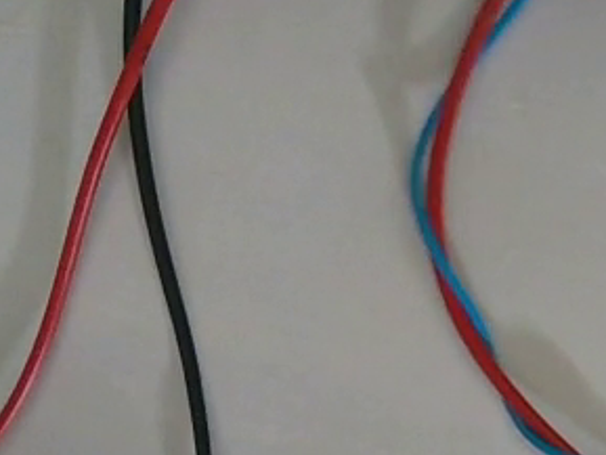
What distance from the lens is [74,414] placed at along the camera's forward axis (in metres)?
0.18

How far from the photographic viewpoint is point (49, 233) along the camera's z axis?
0.17 metres

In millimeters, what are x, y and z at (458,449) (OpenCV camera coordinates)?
(31, 44, 159)

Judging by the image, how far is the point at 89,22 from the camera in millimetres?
163

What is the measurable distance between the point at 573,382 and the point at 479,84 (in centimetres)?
5.8

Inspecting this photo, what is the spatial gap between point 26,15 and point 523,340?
0.11m

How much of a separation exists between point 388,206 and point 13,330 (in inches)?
3.34

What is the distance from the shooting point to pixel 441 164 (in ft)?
0.49

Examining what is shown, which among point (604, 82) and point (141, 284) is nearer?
point (604, 82)

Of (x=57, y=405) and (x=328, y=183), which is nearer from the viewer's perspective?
(x=328, y=183)

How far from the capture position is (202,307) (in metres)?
0.17

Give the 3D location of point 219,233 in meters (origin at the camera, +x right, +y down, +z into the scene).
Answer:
(-0.016, 0.002, 0.164)

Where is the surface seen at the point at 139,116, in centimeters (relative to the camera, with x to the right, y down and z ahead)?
(-3.1, -2.1, 16.2)

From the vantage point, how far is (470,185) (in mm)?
151

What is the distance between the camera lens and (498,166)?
0.490 ft

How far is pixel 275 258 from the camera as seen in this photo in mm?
162

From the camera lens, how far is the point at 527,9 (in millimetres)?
145

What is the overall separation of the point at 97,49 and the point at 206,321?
0.184ft
